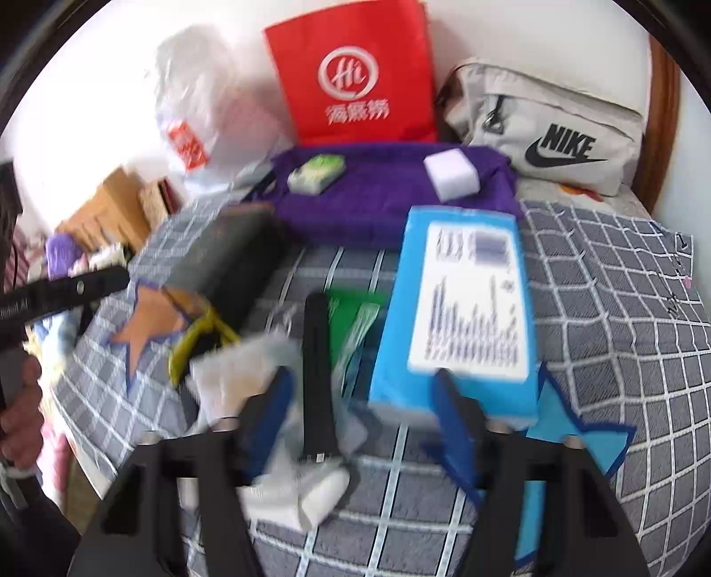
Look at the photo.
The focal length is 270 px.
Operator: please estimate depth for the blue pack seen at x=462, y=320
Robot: About 14.2 centimeters
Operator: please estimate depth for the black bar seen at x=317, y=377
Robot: About 17.4 centimeters
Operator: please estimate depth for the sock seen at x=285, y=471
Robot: About 13.9 centimeters
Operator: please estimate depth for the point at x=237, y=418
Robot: About 7.5 centimeters
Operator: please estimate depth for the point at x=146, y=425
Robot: About 18.4 centimeters
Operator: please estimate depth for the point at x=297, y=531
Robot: About 12.9 centimeters
